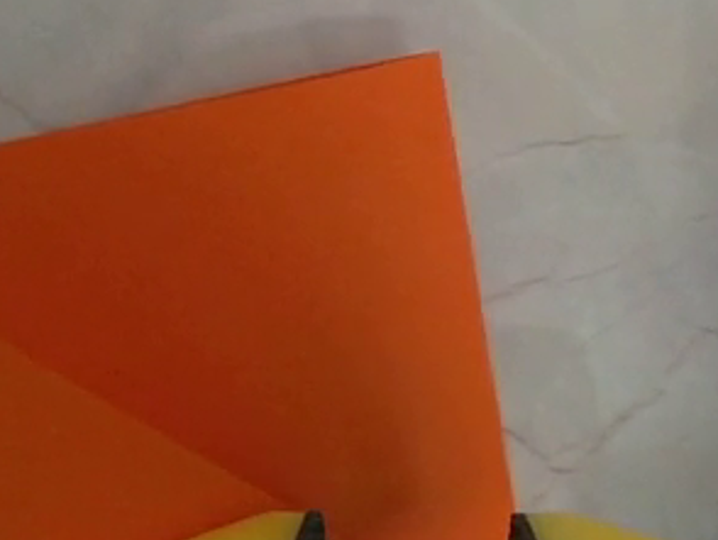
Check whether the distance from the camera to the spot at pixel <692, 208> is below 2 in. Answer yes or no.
no
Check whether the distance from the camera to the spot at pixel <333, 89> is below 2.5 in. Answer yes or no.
no
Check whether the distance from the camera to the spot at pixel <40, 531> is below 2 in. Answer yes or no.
no
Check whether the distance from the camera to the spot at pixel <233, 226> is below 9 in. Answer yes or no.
yes
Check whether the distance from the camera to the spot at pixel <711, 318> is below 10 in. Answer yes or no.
yes
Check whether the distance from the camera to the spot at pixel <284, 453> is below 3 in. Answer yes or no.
no
